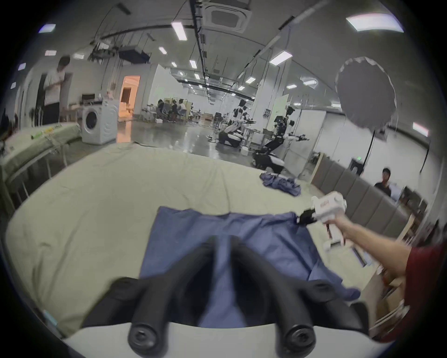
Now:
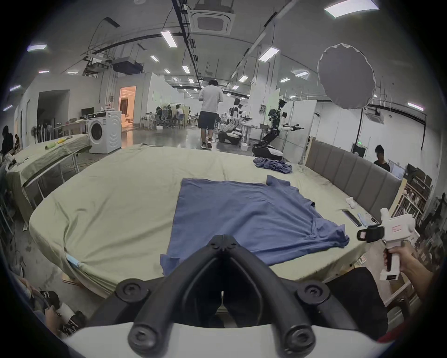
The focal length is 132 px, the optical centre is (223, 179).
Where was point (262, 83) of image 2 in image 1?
[269, 87]
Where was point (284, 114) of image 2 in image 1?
[292, 122]
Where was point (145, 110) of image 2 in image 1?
[146, 102]
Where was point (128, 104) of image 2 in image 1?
[131, 94]
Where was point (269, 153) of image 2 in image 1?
[270, 162]
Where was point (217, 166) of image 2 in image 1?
[219, 184]
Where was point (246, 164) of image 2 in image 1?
[252, 181]
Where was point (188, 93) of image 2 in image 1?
[192, 89]
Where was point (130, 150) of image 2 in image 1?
[118, 149]
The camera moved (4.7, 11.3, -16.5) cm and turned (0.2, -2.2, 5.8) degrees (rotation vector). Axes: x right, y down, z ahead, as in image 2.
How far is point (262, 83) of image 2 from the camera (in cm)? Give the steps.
Match in image 1: (269, 87)
Lens distortion: too large to triangulate
Depth ~ 515.2 cm
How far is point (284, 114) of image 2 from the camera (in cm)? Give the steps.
Match in image 1: (292, 122)
Lens distortion: too large to triangulate
Depth ~ 237.7 cm
